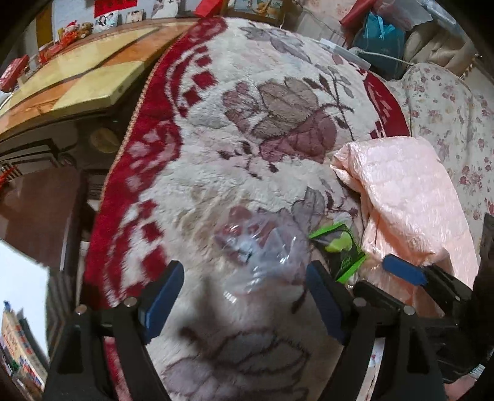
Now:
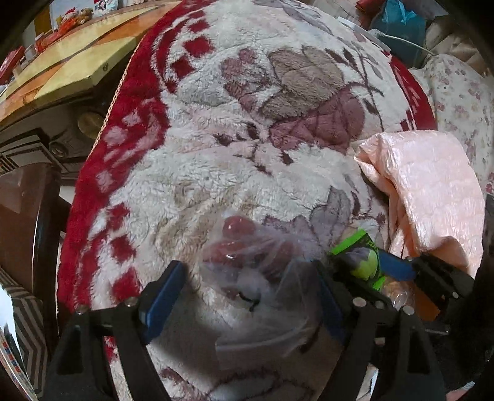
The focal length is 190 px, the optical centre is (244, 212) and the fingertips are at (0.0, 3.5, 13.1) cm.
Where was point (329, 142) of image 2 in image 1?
[308, 154]
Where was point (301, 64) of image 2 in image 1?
[283, 93]
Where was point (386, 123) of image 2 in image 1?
[356, 135]
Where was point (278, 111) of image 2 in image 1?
[266, 131]
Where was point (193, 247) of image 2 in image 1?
[207, 228]
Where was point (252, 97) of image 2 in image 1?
[246, 121]
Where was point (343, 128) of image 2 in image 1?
[319, 142]
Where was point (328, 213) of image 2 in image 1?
[306, 206]
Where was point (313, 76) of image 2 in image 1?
[293, 102]
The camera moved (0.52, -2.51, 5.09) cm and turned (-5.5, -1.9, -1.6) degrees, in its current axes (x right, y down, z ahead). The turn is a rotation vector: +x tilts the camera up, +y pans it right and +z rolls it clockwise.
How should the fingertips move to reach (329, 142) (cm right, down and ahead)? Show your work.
Same point in image 1: (308, 154)
Lens distortion: too large to triangulate
Depth ≈ 19.6 cm
Right of the camera ≈ 10.0 cm
Down from the camera ≈ -8.3 cm
From the fingertips = (right, down, depth) - fingertips = (10.0, -8.3, 19.6) - (0.0, 3.5, 13.1) = (10.0, -11.8, 6.5) cm
Between the fingers? no
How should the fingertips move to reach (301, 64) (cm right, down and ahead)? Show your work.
Same point in image 1: (283, 93)
Lens distortion: too large to triangulate
Depth ≈ 14.5 cm
Right of the camera ≈ 5.8 cm
Down from the camera ≈ -15.3 cm
From the fingertips = (right, down, depth) - fingertips = (5.8, -15.3, 14.5) - (0.0, 3.5, 13.1) = (5.8, -18.8, 1.4) cm
Between the fingers? no
